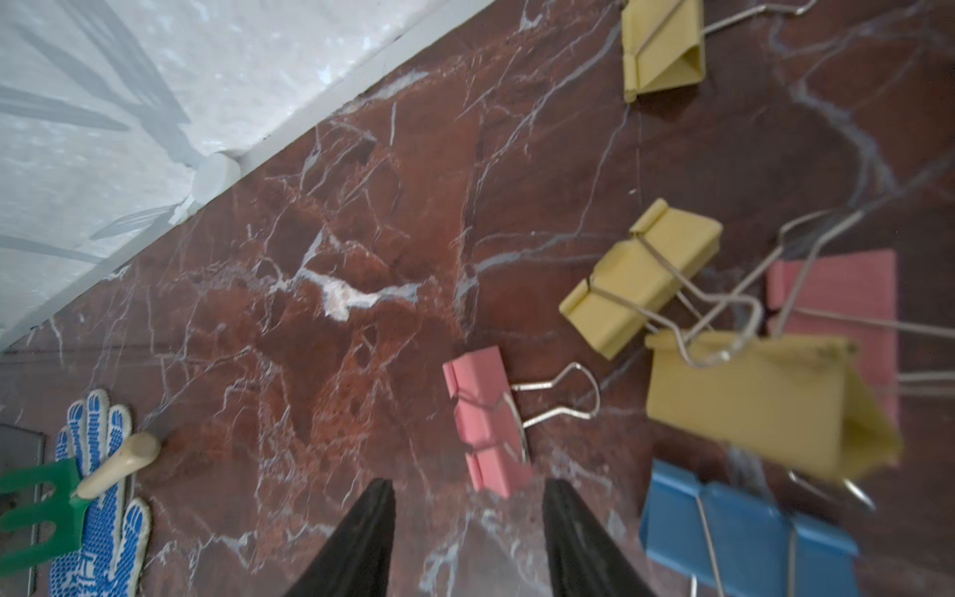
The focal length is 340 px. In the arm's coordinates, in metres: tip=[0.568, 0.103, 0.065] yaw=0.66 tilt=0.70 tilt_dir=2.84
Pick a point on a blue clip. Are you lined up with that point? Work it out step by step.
Blue clip: at (724, 521)
Spot straight below the gripper: (509, 452)
Gap right in the picture ≈ 0.067 m
Gap up in the picture ≈ -0.013 m
Picture right, in the arm's axes = (cos(yaw), sin(yaw)) = (cos(0.66), sin(0.66)) = (0.790, 0.613)
Picture up, in the arm's axes = (-sin(yaw), cos(yaw)) = (-0.613, 0.790)
Move = gap right · picture right + gap up · picture up = 0.067 · (0.790, 0.613) + (-0.013) · (-0.613, 0.790) = (0.061, 0.031) m
Goal = tip + move = (0.568, 0.103) + (0.061, 0.031) = (0.629, 0.134) m
Distance to move = √(0.061² + 0.031²) = 0.068 m
Lined up (within 0.02 m)? 0.068 ≥ 0.02, so no
